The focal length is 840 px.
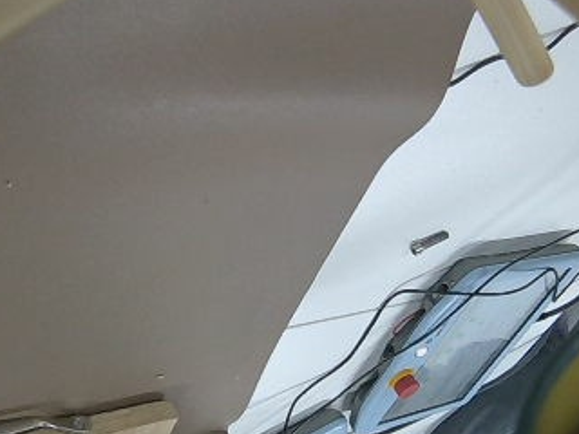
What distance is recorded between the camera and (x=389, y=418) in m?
1.05

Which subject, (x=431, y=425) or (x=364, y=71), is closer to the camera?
(x=364, y=71)

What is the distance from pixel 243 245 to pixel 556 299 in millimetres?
676

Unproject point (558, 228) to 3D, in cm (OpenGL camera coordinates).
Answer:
(30.9, -1.4, -96.6)

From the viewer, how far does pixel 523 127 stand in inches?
29.43

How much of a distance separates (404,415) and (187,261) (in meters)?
0.70

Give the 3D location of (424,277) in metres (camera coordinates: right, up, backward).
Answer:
(0.140, -0.063, -0.873)

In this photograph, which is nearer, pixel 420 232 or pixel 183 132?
pixel 183 132

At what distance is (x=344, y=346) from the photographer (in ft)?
2.95

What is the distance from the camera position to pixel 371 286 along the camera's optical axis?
2.705 ft

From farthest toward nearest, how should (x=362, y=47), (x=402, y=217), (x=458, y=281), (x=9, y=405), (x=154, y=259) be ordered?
1. (x=458, y=281)
2. (x=402, y=217)
3. (x=9, y=405)
4. (x=154, y=259)
5. (x=362, y=47)

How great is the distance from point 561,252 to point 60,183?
0.72 m

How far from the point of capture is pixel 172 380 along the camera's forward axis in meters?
0.54

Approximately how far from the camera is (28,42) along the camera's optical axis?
0.990ft

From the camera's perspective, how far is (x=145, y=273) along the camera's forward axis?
43.7cm

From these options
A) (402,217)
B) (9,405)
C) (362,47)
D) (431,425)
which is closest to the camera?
(362,47)

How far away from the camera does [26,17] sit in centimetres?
12.1

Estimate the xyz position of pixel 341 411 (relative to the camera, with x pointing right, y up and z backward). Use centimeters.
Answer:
(6.3, -23.8, -101.5)

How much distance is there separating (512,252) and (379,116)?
546mm

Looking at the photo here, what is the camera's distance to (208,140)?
15.23 inches

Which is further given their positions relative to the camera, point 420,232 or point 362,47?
point 420,232

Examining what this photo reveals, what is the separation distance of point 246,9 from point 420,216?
45.5 centimetres

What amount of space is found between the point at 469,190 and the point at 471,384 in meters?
0.43
